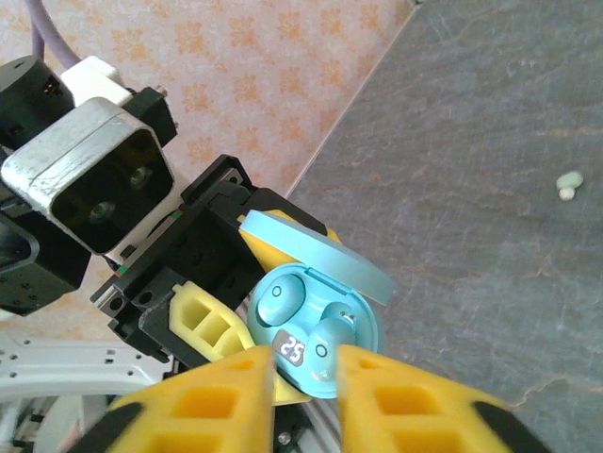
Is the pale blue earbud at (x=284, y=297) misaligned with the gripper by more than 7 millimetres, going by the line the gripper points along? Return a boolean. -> true
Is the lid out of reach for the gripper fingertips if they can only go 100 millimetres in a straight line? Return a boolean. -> false
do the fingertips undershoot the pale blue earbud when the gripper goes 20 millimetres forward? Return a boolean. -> true
